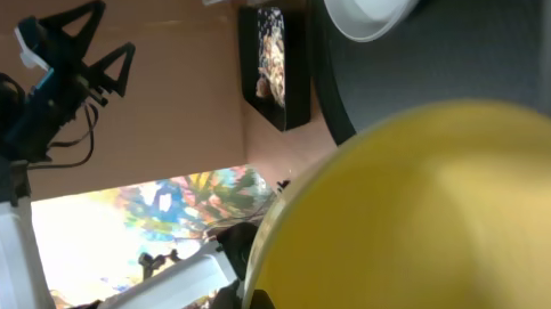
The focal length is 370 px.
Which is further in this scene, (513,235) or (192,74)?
(192,74)

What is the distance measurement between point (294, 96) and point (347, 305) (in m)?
0.455

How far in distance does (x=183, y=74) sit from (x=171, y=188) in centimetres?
200.1

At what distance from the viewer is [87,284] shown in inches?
106.86

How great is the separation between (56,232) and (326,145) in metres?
2.676

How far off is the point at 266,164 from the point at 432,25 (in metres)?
0.597

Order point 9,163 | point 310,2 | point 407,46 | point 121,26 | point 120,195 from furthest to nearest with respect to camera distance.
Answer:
point 120,195 → point 121,26 → point 310,2 → point 9,163 → point 407,46

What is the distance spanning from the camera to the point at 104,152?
3.051 feet

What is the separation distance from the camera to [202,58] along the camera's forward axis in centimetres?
96.2

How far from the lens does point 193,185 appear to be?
2.868m

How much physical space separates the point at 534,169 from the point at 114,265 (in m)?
3.092

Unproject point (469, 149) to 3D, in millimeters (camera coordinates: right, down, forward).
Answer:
(60, -1, 120)

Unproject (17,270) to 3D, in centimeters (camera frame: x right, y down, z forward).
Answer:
(-32.7, 14.7, 43.2)

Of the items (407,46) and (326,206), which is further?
(407,46)

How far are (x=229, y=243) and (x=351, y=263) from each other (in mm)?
408

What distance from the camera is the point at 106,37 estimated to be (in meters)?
0.860

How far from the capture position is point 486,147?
0.118 metres

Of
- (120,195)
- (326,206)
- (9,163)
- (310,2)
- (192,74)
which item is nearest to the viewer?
(326,206)

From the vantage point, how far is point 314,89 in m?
0.563

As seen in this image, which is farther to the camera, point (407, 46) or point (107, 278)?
point (107, 278)

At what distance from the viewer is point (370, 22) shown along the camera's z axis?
38.8cm

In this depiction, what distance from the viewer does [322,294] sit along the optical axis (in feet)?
0.424

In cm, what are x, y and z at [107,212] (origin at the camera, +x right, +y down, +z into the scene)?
(-126.4, 43.8, 266.7)
